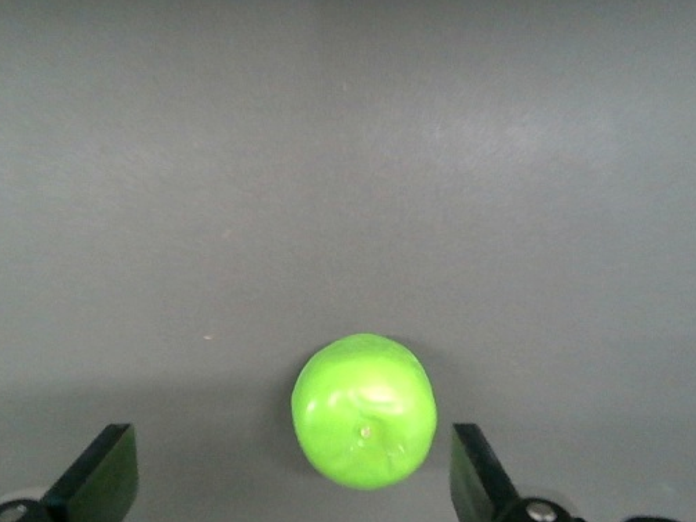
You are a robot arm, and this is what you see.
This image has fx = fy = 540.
Q: I need the width of the green apple.
A: Just about 7.1 centimetres.
